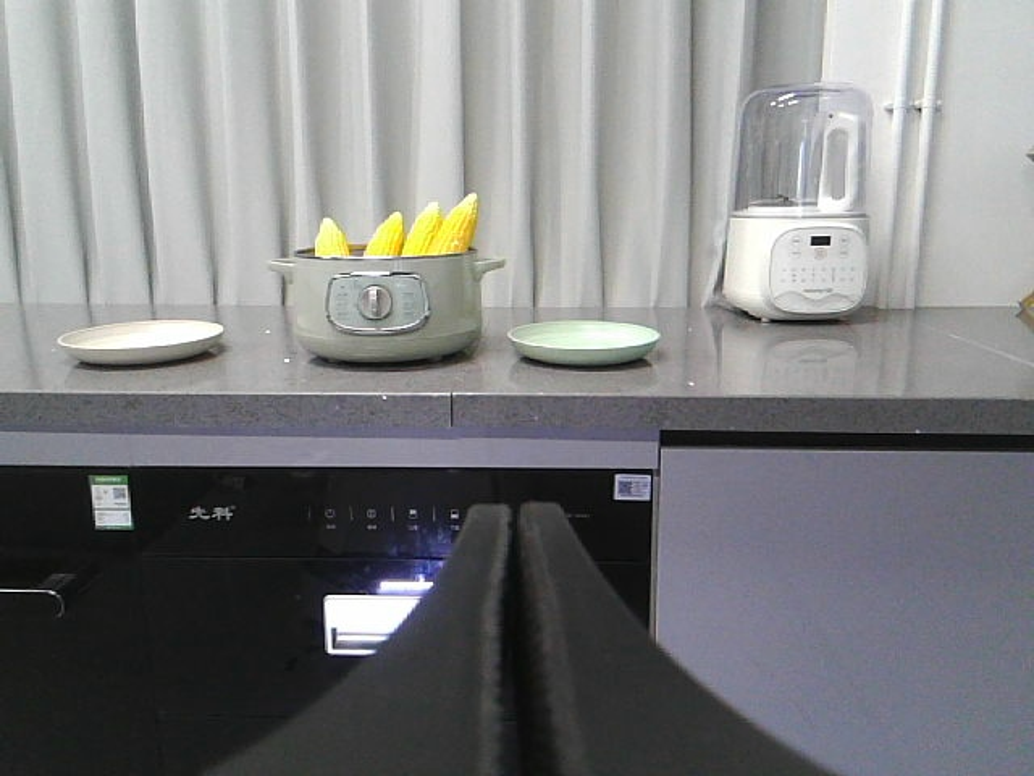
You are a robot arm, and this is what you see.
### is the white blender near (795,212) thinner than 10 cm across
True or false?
false

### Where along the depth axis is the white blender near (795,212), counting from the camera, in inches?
50.1 in

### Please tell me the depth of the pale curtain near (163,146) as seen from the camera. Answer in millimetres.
1473 mm

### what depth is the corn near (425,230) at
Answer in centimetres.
111.6 cm

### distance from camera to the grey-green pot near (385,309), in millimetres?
942 mm

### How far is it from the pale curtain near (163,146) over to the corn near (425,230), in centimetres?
66.3 cm

